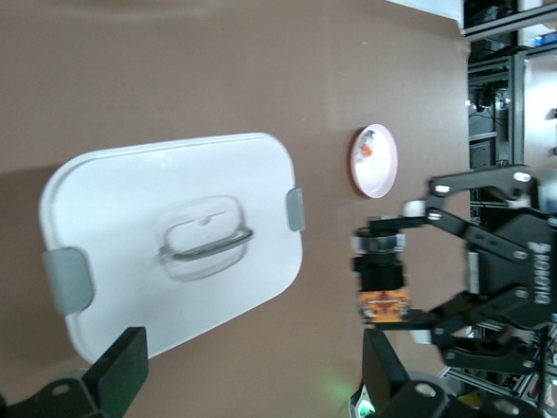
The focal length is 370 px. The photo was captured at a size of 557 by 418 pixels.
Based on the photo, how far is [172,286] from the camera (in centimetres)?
42.6

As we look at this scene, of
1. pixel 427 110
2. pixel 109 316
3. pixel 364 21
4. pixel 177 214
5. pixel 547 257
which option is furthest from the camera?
pixel 427 110

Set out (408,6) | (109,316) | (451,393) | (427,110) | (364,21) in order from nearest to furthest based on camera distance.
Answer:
(451,393) → (109,316) → (364,21) → (408,6) → (427,110)

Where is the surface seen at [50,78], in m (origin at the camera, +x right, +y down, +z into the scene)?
(-0.290, -0.166, 0.462)

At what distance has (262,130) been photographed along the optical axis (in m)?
0.695

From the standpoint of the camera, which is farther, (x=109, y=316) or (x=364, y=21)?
(x=364, y=21)

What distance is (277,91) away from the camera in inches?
28.06

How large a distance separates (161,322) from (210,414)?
1.083 feet

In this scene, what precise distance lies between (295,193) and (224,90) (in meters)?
0.235

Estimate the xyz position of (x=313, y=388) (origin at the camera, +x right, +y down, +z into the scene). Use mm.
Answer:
(78, 407, 832)

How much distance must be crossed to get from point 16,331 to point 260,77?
0.546 m

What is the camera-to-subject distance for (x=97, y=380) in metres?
0.114

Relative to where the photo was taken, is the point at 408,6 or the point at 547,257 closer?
the point at 547,257

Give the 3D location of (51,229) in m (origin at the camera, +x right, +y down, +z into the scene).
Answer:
(-0.213, 0.019, 0.342)

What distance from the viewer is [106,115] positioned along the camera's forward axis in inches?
20.01

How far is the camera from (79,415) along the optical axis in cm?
9.3

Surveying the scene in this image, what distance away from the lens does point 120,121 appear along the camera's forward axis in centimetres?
52.1

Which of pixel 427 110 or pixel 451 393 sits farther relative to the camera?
pixel 427 110

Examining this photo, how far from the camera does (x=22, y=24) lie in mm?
440

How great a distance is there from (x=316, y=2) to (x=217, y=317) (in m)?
0.668

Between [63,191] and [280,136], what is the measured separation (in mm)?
452

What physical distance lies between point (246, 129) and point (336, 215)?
0.311m

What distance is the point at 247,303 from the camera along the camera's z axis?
1.654 feet
